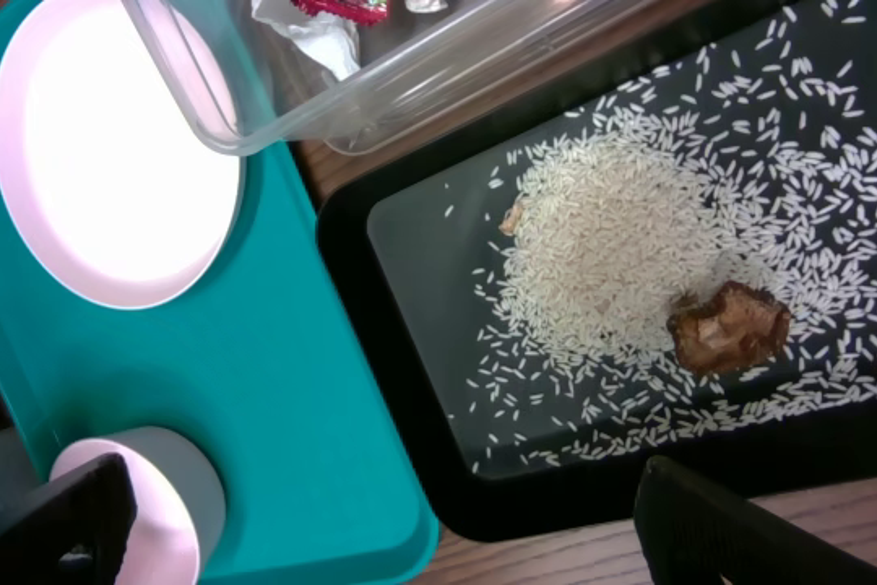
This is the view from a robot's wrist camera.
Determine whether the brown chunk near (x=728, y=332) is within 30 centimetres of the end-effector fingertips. yes
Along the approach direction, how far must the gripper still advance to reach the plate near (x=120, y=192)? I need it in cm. 25.4 centimetres
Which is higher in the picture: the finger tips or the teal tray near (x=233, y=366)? the teal tray near (x=233, y=366)
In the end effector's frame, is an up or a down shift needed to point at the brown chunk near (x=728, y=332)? down
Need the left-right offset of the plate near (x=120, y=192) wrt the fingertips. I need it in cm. left 16.6 centimetres
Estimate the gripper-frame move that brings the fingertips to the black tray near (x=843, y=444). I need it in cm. right 20.4 centimetres, then down 8.7 centimetres, then forward 11.2 centimetres
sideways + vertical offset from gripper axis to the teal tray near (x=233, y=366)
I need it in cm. left 9.6 centimetres, then down 11.2 centimetres
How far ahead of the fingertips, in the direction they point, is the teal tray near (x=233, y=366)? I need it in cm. 21.3 centimetres
